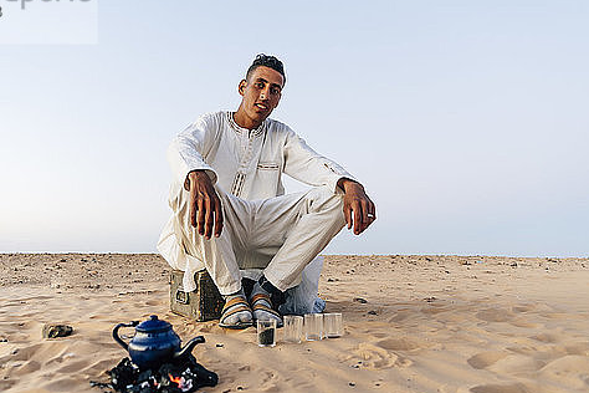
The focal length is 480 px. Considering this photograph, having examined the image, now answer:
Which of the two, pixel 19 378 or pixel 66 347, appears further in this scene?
pixel 66 347

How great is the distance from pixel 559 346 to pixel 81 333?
2.86 meters

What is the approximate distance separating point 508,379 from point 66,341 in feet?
7.65

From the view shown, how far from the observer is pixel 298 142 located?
383cm

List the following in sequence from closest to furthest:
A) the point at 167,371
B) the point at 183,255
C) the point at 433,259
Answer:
the point at 167,371, the point at 183,255, the point at 433,259

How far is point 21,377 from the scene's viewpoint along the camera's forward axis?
2.17 meters

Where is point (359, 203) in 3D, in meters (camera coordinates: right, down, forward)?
(0.40, 0.04, 2.99)

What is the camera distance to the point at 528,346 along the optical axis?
2.65m

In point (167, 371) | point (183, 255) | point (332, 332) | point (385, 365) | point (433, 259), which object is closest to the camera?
point (167, 371)

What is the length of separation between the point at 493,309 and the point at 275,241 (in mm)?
1866

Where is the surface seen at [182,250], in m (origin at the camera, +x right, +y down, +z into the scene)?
(-0.83, 0.40, 3.54)

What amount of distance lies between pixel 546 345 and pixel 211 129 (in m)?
2.64

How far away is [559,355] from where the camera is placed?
2497mm

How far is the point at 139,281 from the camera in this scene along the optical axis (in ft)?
23.3

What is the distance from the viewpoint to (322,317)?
2896 mm

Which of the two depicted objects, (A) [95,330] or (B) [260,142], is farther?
(B) [260,142]

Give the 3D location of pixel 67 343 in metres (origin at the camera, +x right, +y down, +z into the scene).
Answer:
(-1.27, 0.83, 2.68)

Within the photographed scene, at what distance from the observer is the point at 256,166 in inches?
150

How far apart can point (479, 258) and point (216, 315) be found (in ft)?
31.4

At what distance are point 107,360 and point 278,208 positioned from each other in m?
1.52

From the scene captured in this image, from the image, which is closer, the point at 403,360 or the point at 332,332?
the point at 403,360

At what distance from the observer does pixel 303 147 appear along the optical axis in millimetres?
3796

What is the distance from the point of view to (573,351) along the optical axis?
2554 mm
